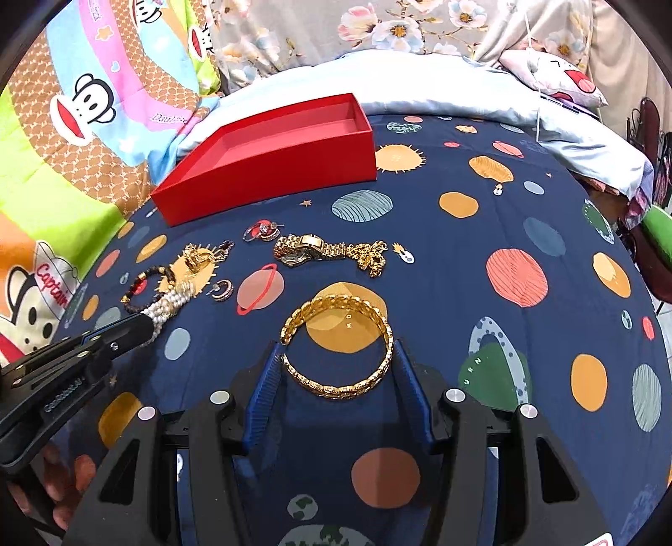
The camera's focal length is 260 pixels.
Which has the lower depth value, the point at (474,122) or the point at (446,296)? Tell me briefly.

The nearer one is the point at (446,296).

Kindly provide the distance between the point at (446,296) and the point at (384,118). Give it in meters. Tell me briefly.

That's roughly 0.352 m.

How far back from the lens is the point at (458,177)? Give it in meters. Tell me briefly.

Roughly 0.219 m from the viewpoint.

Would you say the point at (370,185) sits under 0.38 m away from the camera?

yes

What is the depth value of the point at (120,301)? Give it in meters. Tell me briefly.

Depth: 0.194 m.

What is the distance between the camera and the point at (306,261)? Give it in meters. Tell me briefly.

Maybe 0.179 m.

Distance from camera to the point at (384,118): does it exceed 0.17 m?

yes

